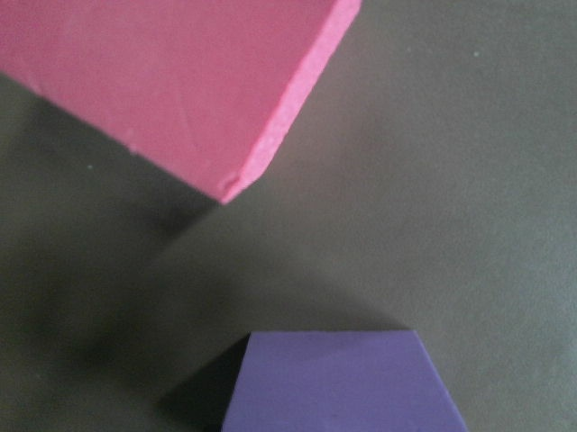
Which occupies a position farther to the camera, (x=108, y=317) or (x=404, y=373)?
(x=108, y=317)

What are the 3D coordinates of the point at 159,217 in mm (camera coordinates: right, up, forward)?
(-46, -1, 147)

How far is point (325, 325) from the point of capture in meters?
0.152

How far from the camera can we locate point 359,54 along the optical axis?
13.2cm

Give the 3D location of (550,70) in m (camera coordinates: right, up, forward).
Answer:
(0.081, 0.045, 0.130)

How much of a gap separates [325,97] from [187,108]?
0.065m

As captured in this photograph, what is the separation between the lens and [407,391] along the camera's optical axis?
115 millimetres

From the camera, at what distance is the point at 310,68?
94 mm

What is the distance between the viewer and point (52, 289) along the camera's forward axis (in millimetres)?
155

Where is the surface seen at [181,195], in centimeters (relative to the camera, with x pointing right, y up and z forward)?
(-3.8, 0.7, 14.5)

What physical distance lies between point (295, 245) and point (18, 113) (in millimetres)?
105

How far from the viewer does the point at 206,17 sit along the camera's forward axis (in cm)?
7.7

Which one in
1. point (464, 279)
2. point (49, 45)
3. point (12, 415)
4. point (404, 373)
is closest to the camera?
point (49, 45)

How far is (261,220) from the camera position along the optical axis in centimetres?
14.5

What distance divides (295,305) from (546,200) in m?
0.092

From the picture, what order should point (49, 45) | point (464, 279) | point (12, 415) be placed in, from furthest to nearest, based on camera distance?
point (12, 415)
point (464, 279)
point (49, 45)

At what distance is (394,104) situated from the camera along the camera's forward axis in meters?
0.134

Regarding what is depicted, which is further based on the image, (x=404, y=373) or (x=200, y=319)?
(x=200, y=319)

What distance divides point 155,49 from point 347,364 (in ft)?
0.336

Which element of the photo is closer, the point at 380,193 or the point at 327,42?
the point at 327,42

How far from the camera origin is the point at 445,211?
14.1 cm

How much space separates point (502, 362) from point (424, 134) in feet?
0.288

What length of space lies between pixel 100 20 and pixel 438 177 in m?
0.107
